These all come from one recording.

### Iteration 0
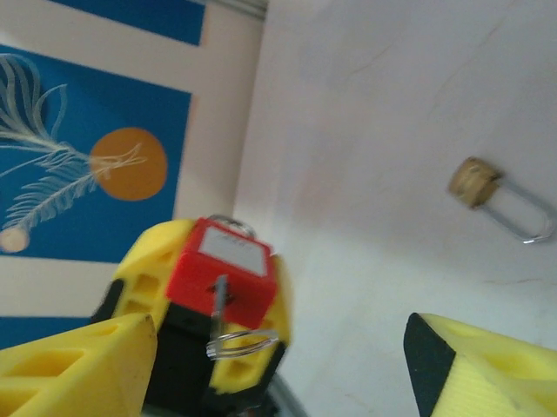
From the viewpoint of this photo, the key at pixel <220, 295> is 11.5 cm away.

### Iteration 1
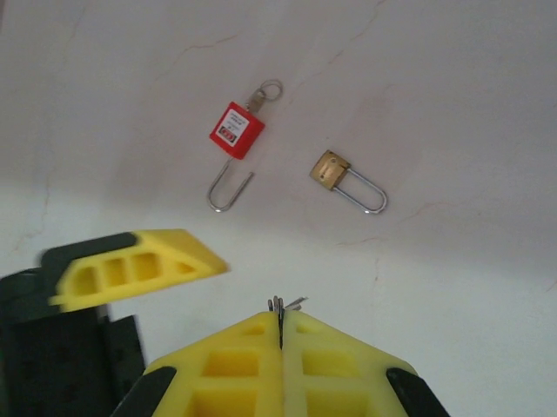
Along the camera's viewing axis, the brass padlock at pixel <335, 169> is 30.7 cm out.

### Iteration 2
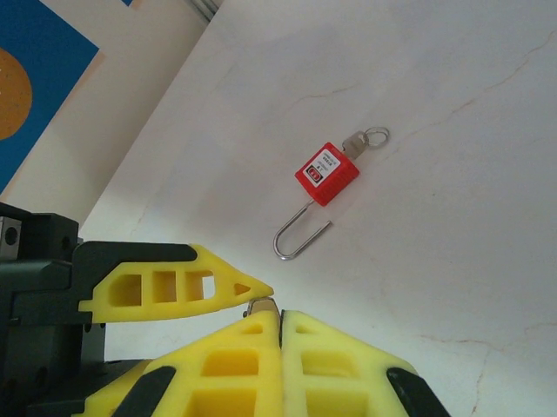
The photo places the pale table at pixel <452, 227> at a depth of 23.1 cm.
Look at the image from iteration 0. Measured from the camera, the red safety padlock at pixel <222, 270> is 12.2 cm away.
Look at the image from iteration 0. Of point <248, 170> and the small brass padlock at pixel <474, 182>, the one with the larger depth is point <248, 170>.
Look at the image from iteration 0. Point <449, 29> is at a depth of 28.4 cm.
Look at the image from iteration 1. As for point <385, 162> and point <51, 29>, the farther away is point <51, 29>.
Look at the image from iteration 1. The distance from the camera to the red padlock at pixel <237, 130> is 34.2 cm.
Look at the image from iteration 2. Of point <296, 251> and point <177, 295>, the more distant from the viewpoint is point <296, 251>.
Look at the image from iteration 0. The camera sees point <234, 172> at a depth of 84.3 cm.
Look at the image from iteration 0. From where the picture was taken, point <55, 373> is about 7.3 cm away.
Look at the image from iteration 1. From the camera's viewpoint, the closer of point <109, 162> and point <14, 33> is point <109, 162>.
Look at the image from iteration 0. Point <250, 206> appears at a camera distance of 69.9 cm.
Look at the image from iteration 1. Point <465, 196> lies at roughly 27.5 cm from the camera.
